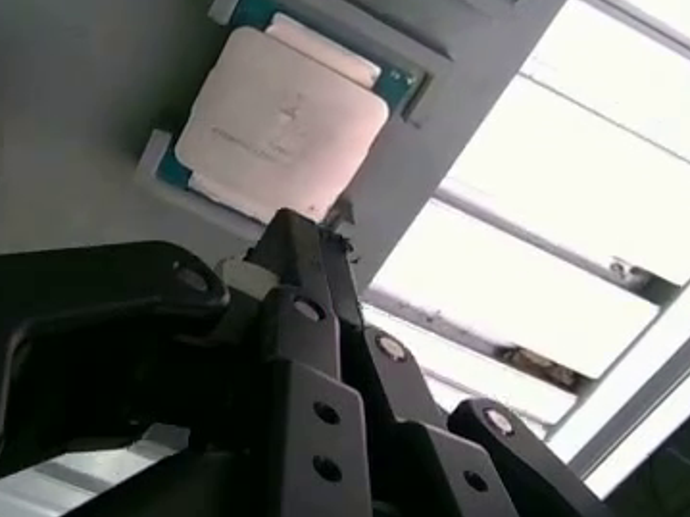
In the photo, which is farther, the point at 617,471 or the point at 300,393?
the point at 617,471

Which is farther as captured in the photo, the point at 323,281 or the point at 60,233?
the point at 60,233

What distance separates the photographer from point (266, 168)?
0.192 m

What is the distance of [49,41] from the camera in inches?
7.36

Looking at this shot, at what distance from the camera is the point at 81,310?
3.58 inches

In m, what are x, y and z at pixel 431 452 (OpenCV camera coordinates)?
(0.011, 0.024, 0.097)

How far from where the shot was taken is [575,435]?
0.880 ft

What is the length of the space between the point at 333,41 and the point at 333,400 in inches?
4.31

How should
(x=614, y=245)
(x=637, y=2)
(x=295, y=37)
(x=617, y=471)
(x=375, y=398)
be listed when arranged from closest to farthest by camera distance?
1. (x=375, y=398)
2. (x=295, y=37)
3. (x=637, y=2)
4. (x=614, y=245)
5. (x=617, y=471)

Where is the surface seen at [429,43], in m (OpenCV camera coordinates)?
(0.020, -0.052, 0.193)

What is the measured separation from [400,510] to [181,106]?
0.134 m

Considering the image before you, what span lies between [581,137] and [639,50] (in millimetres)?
25

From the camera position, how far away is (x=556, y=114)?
0.213m

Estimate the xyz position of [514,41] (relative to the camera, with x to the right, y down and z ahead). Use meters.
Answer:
(0.041, -0.053, 0.195)

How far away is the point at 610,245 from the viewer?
234 millimetres

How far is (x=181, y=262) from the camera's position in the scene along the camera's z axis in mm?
114

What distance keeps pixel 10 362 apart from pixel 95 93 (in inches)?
5.22

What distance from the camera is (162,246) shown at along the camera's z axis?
11.6 cm

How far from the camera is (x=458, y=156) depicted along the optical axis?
0.210 meters

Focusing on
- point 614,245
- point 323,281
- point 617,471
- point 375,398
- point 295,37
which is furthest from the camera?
point 617,471

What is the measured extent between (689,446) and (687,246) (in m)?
1.254

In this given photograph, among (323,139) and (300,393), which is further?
(323,139)

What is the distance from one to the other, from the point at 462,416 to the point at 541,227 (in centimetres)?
12.1
